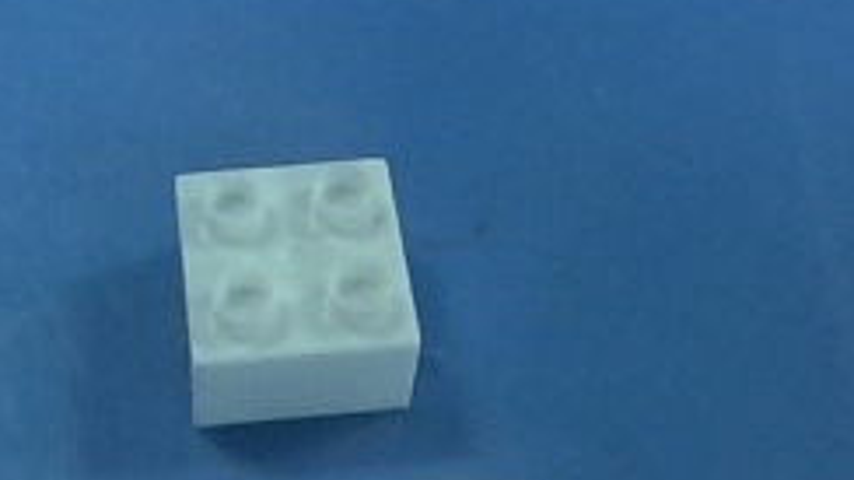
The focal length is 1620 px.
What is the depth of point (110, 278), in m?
0.25
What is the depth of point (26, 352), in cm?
24.4
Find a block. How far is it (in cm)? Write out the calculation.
Pixel: (295, 271)
Opposite edges: (288, 165), (309, 416)
Span in the image = √((309 - 288)² + (416 - 165)²) = 252 px
Real span ≈ 3.7 cm
Depth = focal length × real span / span in the image = 1620 × 3.7 / 252 = 23.8 cm
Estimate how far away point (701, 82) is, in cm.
27.8
